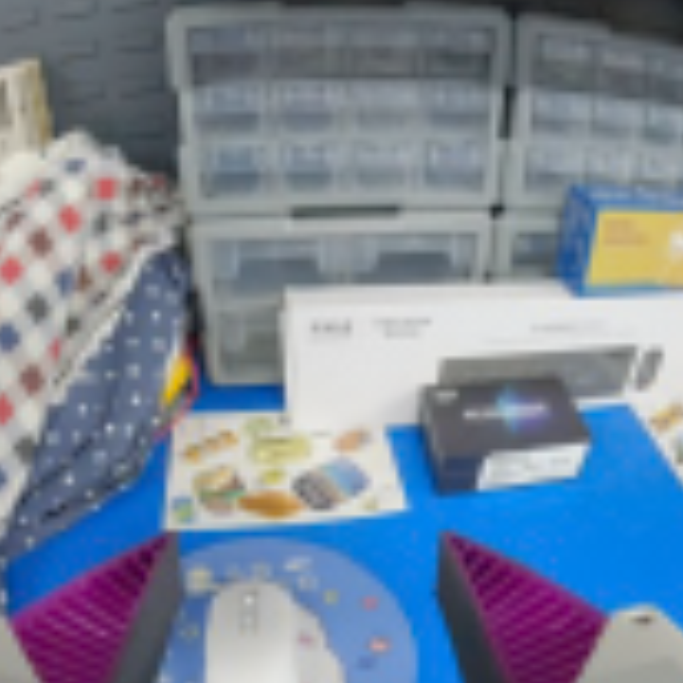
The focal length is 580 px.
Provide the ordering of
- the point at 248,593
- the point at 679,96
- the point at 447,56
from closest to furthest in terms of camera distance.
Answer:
the point at 248,593, the point at 447,56, the point at 679,96

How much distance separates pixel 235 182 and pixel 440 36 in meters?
0.217

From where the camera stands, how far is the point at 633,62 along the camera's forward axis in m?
0.443

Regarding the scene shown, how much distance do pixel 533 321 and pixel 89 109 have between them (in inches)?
20.66

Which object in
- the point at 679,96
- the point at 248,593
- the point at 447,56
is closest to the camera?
the point at 248,593

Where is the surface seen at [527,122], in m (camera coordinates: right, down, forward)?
(0.167, -0.191, 0.471)

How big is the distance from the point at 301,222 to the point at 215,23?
0.192m

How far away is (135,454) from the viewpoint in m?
0.482

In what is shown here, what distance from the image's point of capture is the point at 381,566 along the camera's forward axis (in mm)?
437

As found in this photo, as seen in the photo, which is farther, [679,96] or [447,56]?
[679,96]

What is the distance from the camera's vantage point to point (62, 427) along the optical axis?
0.428m

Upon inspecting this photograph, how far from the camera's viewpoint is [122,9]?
516mm

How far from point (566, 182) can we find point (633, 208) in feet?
0.244

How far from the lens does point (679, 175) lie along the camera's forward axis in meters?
0.515

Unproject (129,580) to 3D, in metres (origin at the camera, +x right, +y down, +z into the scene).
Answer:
(-0.051, 0.059, 0.127)

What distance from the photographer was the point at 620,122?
479 millimetres

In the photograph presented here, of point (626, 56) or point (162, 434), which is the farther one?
point (162, 434)

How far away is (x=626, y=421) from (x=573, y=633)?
53.8 cm

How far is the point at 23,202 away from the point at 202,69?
0.637 ft

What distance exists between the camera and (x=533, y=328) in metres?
0.520

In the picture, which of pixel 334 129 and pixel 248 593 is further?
pixel 334 129

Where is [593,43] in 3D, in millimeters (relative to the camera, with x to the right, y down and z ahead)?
(229, -260, 430)

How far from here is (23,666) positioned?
8.0 centimetres
